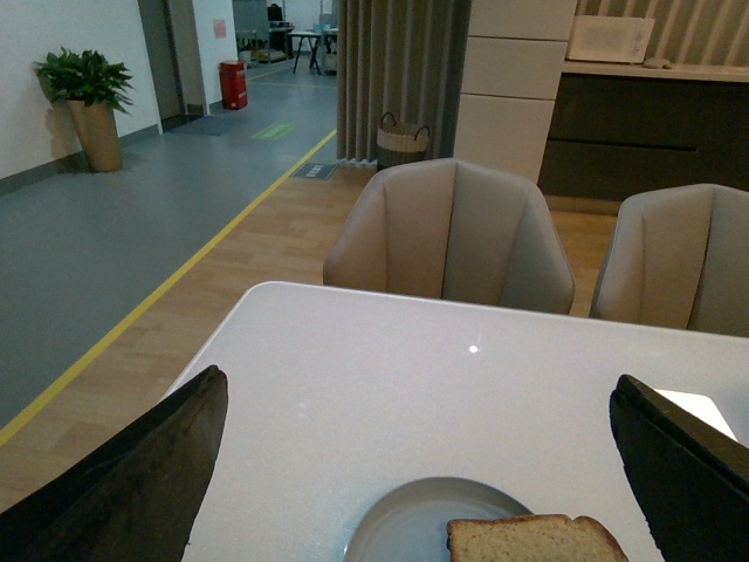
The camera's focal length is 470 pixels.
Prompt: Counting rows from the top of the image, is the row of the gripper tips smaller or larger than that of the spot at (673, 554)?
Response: Smaller.

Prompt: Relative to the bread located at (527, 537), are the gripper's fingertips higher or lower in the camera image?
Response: Higher.

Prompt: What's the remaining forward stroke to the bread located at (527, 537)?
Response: 16.8 cm.

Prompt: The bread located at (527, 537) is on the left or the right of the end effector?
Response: Right.

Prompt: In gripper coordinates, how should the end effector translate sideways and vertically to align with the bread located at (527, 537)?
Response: 12.8 cm right, 33.0 cm down.

